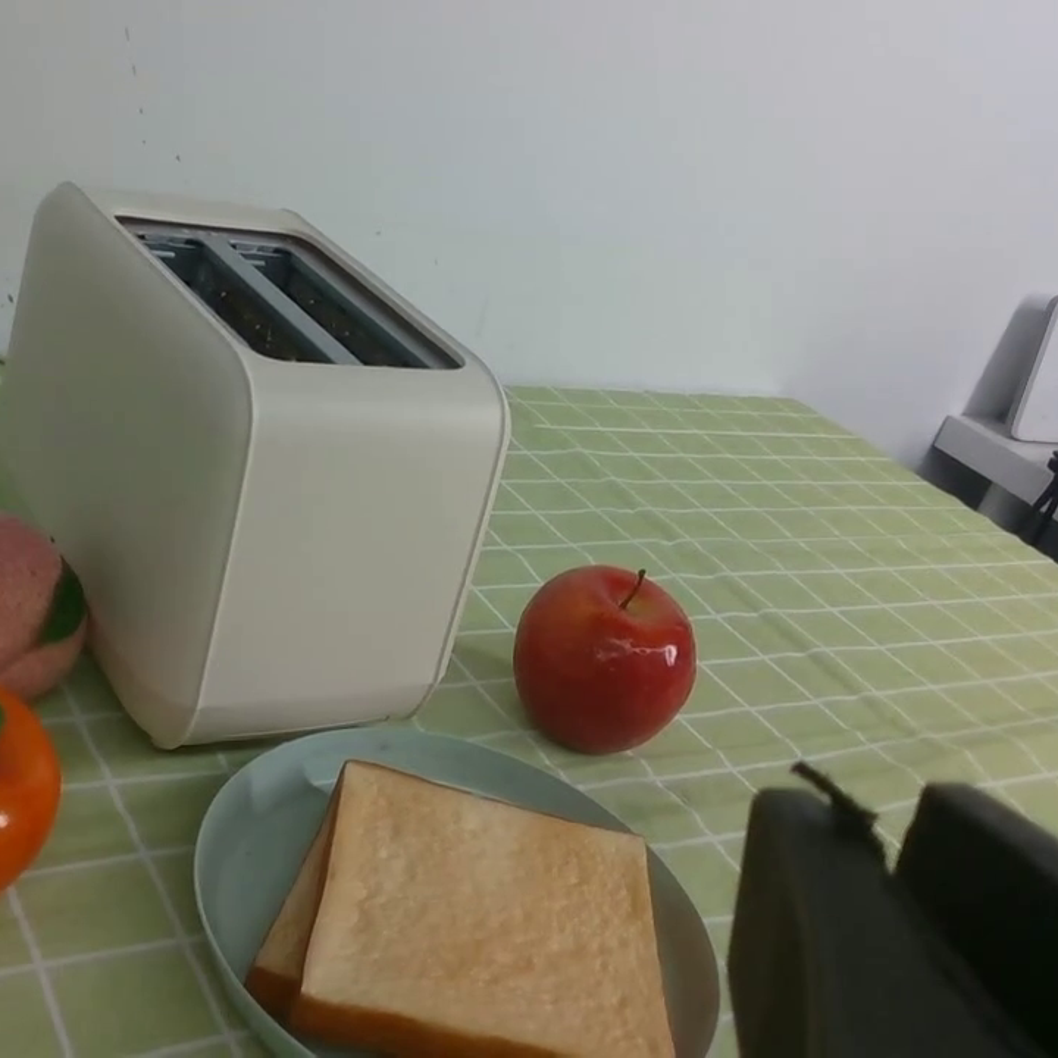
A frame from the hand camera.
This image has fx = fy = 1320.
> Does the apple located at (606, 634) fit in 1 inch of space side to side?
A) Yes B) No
B
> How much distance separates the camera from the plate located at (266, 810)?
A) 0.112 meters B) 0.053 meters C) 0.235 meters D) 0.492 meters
D
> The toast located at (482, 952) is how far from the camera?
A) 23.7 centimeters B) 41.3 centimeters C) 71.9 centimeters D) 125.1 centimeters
B
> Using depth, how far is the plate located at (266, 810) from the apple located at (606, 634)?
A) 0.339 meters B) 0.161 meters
B
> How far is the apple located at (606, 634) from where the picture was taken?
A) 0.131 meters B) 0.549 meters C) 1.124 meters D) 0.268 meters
B
